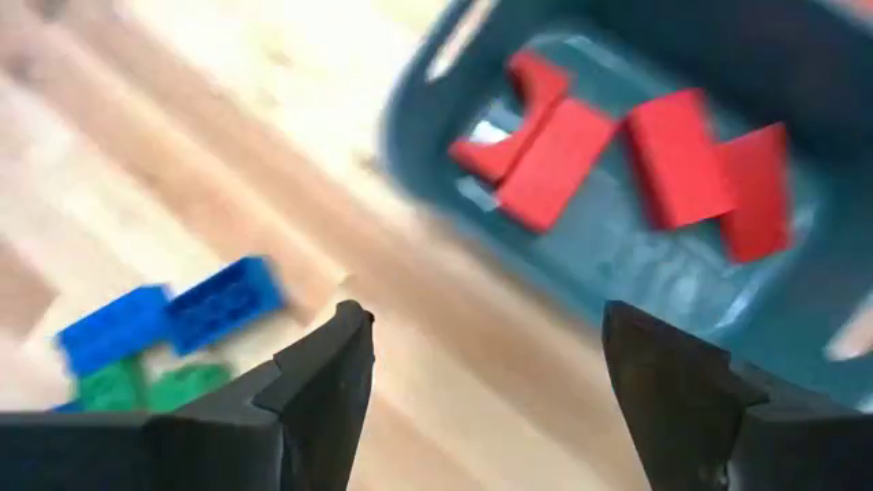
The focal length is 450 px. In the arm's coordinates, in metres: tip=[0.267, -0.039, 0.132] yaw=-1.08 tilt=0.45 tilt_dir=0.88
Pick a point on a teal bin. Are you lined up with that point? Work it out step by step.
Teal bin: pixel (450, 82)
Spot straight below the gripper: (509, 298)
Offset right in the picture ≈ -0.024 m
Offset up in the picture ≈ 0.101 m
Picture right, in the arm's axes = (cos(yaw), sin(yaw)) = (cos(-1.08), sin(-1.08)) = (0.471, -0.882)
Picture up, in the arm's axes = (-sin(yaw), cos(yaw)) = (0.882, 0.471)
Move = offset right · picture right + offset up · picture up = -0.024 · (0.471, -0.882) + 0.101 · (0.882, 0.471) = (0.078, 0.069) m
New position = tip + move = (0.267, -0.039) + (0.078, 0.069) = (0.345, 0.030) m
Distance to move = √(0.078² + 0.069²) = 0.104 m
Lined up (within 0.02 m)? 0.104 ≥ 0.02, so no
